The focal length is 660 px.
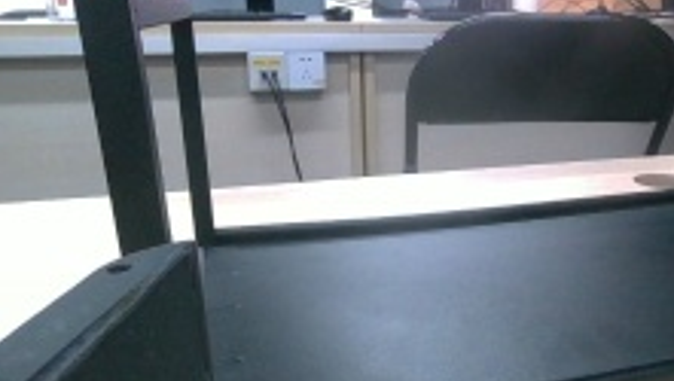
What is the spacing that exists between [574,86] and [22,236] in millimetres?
843

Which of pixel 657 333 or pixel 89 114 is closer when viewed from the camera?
pixel 657 333

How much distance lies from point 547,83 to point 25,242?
0.81 meters

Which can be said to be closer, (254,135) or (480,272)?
(480,272)

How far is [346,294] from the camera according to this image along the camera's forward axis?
29.1 cm

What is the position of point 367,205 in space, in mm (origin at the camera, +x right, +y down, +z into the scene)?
(22, 11, 464)

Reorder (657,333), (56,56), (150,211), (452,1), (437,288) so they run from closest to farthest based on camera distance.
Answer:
(150,211) → (657,333) → (437,288) → (56,56) → (452,1)

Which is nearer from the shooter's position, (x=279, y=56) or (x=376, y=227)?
(x=376, y=227)

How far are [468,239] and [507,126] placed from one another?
1312 mm

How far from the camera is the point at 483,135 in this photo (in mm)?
1593

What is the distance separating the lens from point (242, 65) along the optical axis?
1.56 meters

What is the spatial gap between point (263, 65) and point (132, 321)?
5.008ft

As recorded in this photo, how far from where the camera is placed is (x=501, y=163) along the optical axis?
1.63 m

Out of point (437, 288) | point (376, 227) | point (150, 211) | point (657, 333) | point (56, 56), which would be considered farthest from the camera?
point (56, 56)

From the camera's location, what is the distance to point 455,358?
23.1 cm

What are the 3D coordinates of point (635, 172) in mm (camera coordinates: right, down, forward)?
(246, -16, 518)

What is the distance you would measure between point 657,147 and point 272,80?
860 mm

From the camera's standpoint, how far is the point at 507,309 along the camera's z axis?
268mm

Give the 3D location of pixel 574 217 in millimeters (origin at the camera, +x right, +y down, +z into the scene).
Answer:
(140, 16, 376)

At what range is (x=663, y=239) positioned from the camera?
0.34m

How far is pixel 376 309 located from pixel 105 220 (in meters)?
0.25

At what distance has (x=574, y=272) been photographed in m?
0.30

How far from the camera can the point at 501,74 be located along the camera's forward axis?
1.01m
